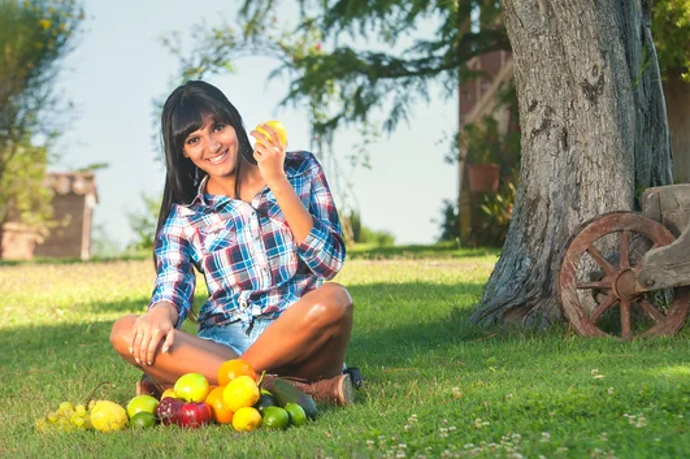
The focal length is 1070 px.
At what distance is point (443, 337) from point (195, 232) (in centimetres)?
249

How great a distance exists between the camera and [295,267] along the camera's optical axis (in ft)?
17.2

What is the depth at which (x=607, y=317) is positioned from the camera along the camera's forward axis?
7.02 m

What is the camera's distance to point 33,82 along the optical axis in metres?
22.1

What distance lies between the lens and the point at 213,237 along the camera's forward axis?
5.32m

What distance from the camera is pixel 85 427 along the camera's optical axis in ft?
16.1

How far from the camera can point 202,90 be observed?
17.2ft

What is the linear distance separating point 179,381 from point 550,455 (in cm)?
182

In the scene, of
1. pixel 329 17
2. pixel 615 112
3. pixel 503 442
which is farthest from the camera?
pixel 329 17

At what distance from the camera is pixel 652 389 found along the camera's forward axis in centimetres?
449

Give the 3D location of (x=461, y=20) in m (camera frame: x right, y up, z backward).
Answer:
(1.76, 3.14, -16.15)

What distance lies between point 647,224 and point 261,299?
2.54 m

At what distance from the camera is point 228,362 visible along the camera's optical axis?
4.79m

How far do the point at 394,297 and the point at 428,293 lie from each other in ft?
1.06

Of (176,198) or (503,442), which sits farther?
(176,198)

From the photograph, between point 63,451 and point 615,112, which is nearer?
point 63,451

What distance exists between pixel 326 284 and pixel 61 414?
4.54 feet

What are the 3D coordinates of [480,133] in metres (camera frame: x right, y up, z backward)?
(2.26, 1.61, -17.98)

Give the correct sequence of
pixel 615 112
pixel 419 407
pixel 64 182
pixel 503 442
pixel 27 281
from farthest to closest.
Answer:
pixel 64 182, pixel 27 281, pixel 615 112, pixel 419 407, pixel 503 442

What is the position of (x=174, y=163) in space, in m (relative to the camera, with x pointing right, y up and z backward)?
(-0.84, 0.33, -5.32)

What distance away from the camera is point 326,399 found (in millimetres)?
5027

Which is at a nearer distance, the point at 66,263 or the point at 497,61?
the point at 66,263

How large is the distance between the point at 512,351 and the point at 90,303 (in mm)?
5963
